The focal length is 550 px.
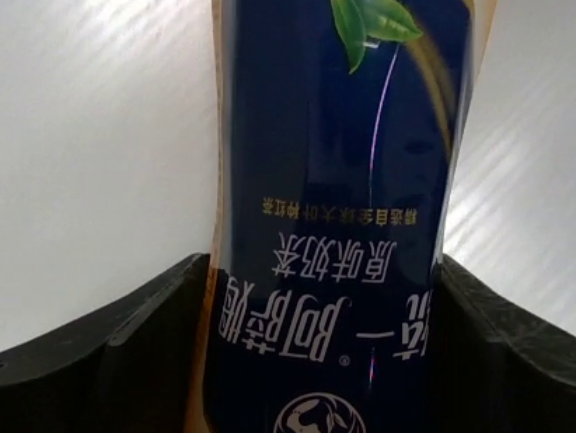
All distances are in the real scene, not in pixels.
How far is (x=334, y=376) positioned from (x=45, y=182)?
0.092m

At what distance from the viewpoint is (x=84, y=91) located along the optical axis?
0.144 metres

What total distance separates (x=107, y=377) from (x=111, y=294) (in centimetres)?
6.8

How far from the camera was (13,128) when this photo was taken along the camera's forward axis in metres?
0.143

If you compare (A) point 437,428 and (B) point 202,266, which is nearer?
(A) point 437,428

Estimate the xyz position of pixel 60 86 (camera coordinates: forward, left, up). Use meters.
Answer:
(0.143, 0.057, 0.033)

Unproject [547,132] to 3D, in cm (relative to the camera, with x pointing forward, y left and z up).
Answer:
(16.1, -8.0, 2.6)

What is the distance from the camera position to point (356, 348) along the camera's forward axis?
0.100 m

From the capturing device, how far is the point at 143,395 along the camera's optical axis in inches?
4.04

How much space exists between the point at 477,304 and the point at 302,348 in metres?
0.034

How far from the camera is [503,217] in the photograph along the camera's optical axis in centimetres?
16.4

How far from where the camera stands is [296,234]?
100mm

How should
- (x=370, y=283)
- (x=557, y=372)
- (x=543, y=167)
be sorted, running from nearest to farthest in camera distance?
(x=557, y=372)
(x=370, y=283)
(x=543, y=167)

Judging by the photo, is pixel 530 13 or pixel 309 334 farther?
pixel 530 13

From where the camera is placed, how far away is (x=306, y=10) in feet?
0.317

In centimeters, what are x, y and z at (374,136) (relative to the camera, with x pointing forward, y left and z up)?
(9.8, -1.6, 1.4)

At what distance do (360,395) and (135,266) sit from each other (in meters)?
0.078

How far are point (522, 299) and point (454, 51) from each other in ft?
0.320

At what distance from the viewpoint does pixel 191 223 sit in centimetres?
15.2

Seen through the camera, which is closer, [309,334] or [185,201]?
[309,334]

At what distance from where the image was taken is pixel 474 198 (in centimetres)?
16.2

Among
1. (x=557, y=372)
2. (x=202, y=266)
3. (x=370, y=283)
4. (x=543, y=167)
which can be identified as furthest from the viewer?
(x=543, y=167)

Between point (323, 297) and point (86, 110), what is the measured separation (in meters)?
0.085
